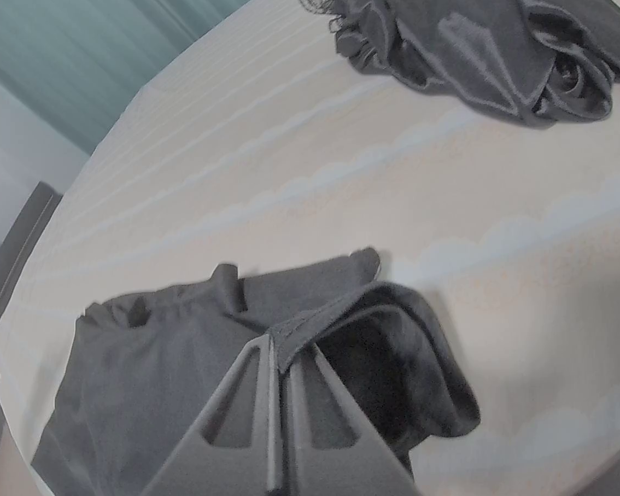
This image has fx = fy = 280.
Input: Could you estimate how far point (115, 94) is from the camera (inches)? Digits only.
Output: 57.9
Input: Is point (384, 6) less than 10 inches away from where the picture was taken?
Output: yes
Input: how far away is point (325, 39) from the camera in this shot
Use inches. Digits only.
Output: 11.1
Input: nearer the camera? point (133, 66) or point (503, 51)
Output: point (503, 51)
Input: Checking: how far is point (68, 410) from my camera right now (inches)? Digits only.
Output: 7.1
